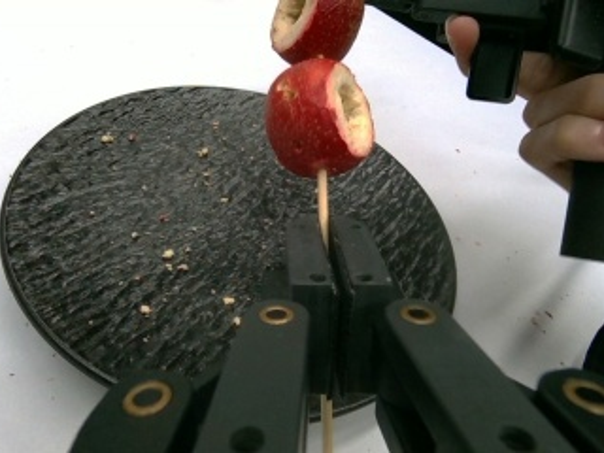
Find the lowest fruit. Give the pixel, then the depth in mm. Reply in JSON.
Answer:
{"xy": [316, 117], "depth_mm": 91}

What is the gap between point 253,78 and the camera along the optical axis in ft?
1.083

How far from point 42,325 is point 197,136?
14.0 cm

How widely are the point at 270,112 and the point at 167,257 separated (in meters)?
0.102

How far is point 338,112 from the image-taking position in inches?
3.60

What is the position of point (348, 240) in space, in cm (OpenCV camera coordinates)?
(1.0, 0.3, 9.3)

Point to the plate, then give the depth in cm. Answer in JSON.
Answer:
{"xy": [117, 206], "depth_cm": 18.6}

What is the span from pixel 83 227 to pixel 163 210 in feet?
0.122

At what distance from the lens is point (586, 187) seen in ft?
0.465

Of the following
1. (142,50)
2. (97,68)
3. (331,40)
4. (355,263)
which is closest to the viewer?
(355,263)

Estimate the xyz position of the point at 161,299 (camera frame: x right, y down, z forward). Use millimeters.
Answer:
(-56, 29, 159)

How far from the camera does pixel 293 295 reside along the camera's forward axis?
0.078 metres

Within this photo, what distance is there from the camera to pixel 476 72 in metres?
0.162

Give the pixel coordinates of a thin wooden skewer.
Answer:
(321, 193)

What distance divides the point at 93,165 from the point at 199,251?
7.0 centimetres

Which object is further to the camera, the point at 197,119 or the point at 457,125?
the point at 457,125

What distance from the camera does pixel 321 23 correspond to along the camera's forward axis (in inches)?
3.96

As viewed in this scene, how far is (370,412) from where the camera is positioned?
164 mm

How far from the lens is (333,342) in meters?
0.082
